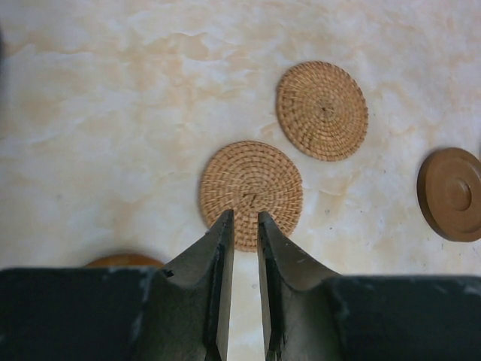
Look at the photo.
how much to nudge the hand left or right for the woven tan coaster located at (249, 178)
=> Right: 0.3 cm.
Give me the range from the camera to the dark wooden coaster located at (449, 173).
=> Approx. 33.2 cm.
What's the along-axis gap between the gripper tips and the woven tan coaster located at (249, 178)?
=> Approx. 8.9 cm.
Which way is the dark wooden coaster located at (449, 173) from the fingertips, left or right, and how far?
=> Right: 23.3 cm.
